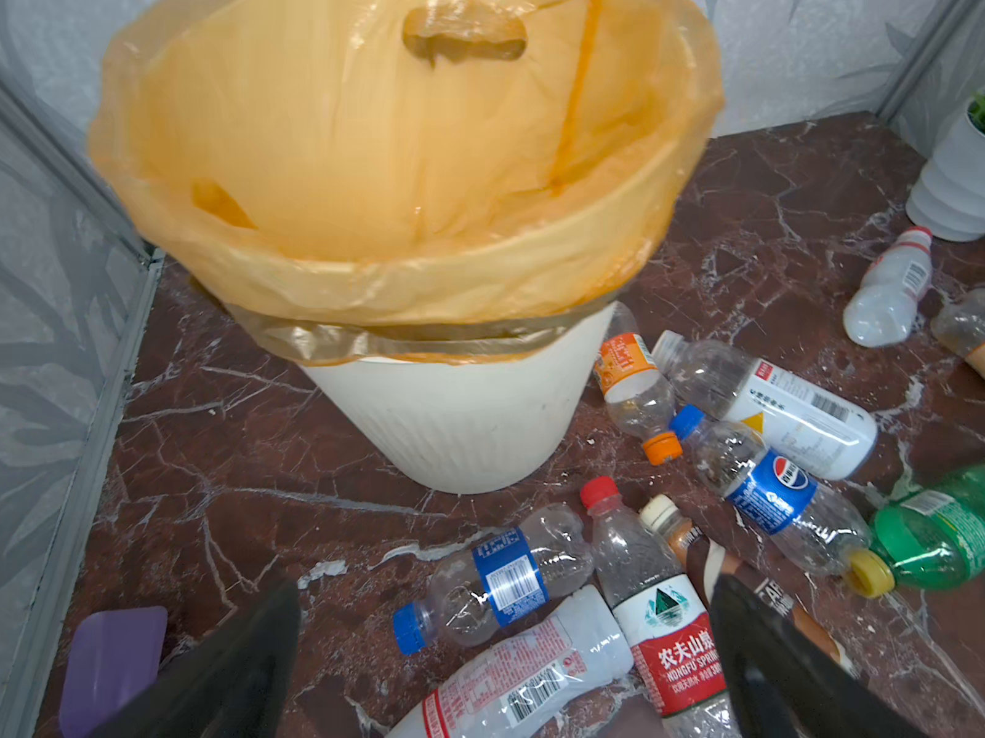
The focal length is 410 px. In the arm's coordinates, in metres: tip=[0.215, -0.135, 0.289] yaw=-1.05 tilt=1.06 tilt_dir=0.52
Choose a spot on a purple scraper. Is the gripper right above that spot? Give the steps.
Purple scraper: pixel (112, 667)
Going straight down, the gripper lands at: (504, 640)
Offset right in the picture ≈ -0.296 m
Offset up in the picture ≈ -0.014 m
Picture right, in the arm's axes = (cos(yaw), sin(yaw)) = (cos(-1.05), sin(-1.05)) = (0.498, -0.867)
Picture up, in the arm's axes = (-sin(yaw), cos(yaw)) = (0.867, 0.498)
Move = offset right · picture right + offset up · picture up = -0.296 · (0.498, -0.867) + (-0.014) · (0.867, 0.498) = (-0.160, 0.250) m
Goal = tip + move = (0.215, -0.135) + (-0.160, 0.250) = (0.055, 0.115) m
Distance to move = √((-0.160)² + 0.250²) = 0.297 m
Lined up (within 0.02 m)? 0.297 ≥ 0.02, so no
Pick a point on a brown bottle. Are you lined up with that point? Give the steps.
Brown bottle: pixel (703, 557)
Going straight down, the gripper lands at: (504, 640)
Offset right in the picture ≈ 0.156 m
Offset up in the picture ≈ 0.050 m
Picture right, in the arm's axes = (cos(yaw), sin(yaw)) = (cos(-1.05), sin(-1.05)) = (0.498, -0.867)
Picture up, in the arm's axes = (-sin(yaw), cos(yaw)) = (0.867, 0.498)
Move = offset right · picture right + offset up · picture up = 0.156 · (0.498, -0.867) + 0.050 · (0.867, 0.498) = (0.121, -0.110) m
Goal = tip + move = (0.215, -0.135) + (0.121, -0.110) = (0.336, -0.245) m
Distance to move = √(0.121² + (-0.110)²) = 0.164 m
Lined up (within 0.02 m)? 0.164 ≥ 0.02, so no
